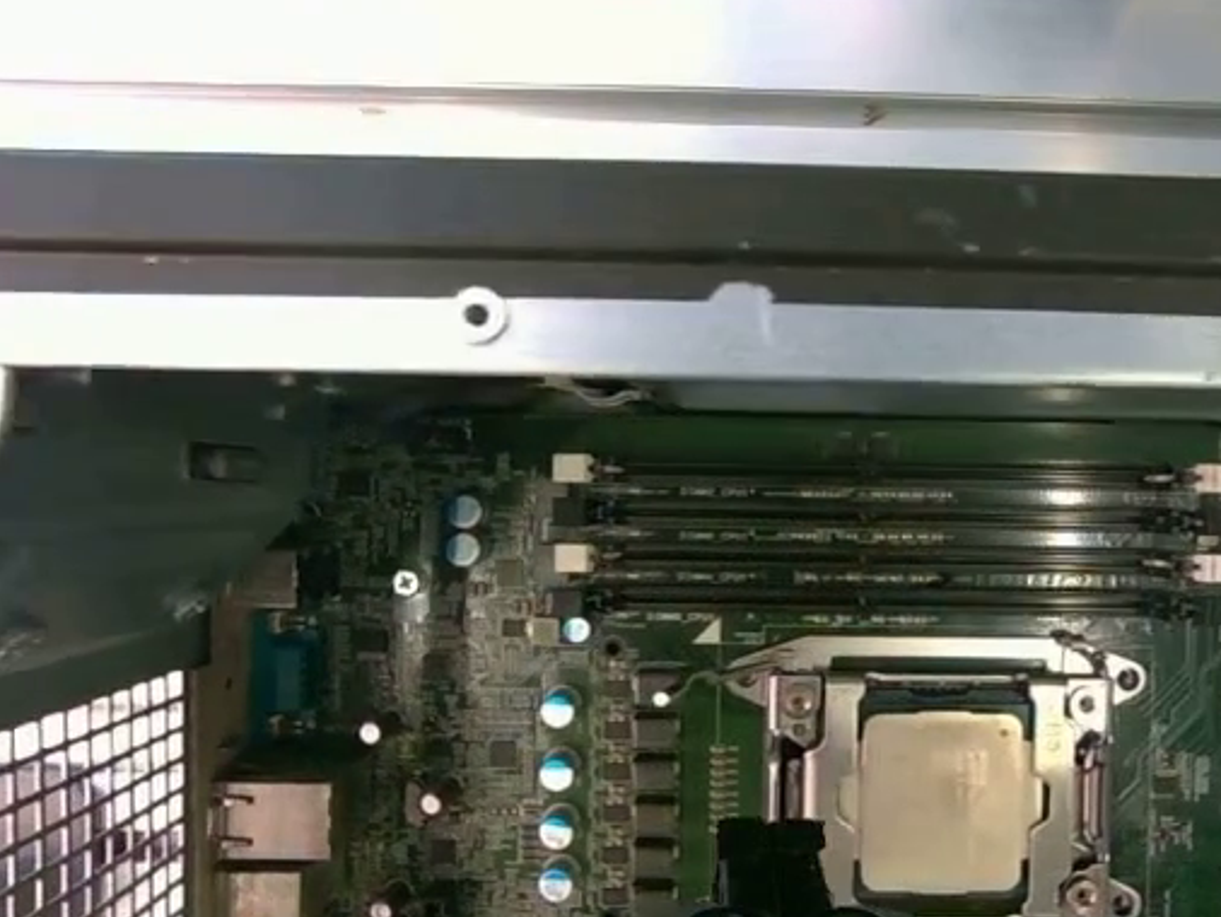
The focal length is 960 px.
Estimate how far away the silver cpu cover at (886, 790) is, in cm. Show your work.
Actual span ~ 8.1 cm
Endpoints: (768, 790), (1106, 790)
Apparent span = 1106 - 768 = 338 px
Depth = focal length * actual span / apparent span = 960 * 8.1 / 338 = 23.0 cm
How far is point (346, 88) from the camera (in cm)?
25.4
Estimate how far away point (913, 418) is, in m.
0.232
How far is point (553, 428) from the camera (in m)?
0.231
